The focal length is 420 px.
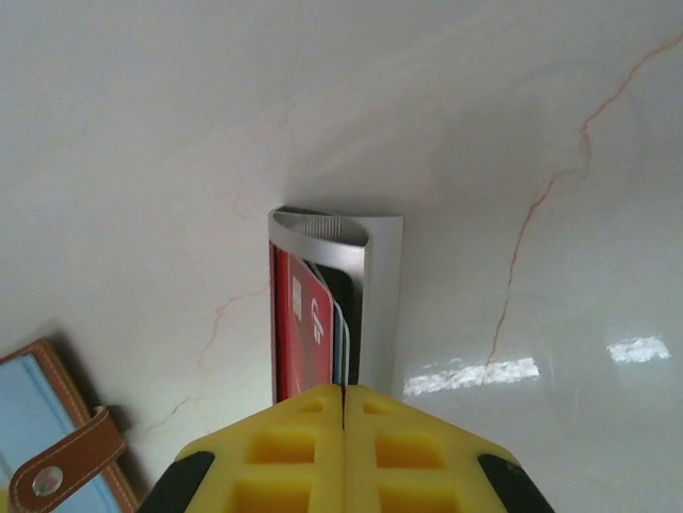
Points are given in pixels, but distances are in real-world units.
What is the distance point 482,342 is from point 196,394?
12.5cm

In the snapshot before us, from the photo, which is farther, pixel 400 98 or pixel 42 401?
pixel 42 401

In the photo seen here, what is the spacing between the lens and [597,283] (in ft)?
0.41

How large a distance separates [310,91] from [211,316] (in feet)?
0.32

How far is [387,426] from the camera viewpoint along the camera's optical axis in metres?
0.07

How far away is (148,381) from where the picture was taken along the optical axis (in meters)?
0.19

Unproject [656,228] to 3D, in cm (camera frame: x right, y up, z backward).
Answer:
(8.9, 0.8, -11.6)

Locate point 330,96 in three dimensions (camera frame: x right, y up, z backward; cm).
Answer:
(-0.3, 5.1, -13.4)

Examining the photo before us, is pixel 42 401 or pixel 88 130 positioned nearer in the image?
pixel 88 130

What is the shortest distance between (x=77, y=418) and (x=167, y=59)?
0.17m

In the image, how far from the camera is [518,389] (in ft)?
0.46

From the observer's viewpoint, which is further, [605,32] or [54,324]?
[54,324]

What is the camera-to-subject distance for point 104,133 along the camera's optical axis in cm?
16.5

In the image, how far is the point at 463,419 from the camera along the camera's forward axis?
0.489 feet

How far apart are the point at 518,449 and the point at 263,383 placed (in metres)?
0.10

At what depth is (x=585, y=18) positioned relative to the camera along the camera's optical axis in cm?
10.9

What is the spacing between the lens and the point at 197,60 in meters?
0.14
